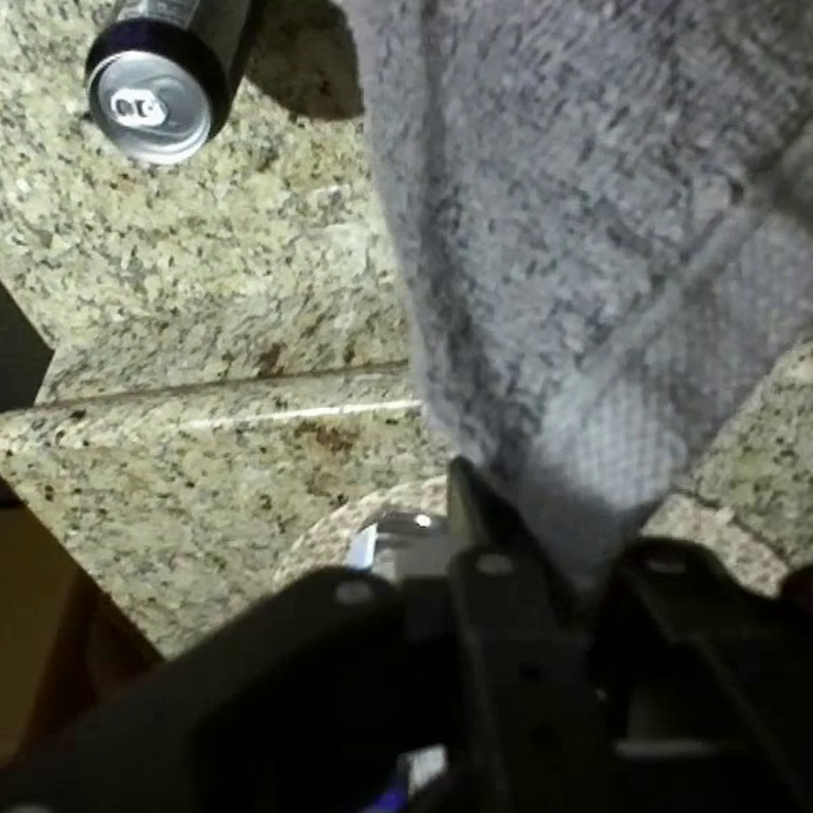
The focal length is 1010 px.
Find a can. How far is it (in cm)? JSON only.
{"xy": [164, 51], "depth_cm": 42.1}
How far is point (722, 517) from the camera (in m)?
0.682
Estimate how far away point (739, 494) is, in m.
0.657
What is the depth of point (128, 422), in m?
0.638
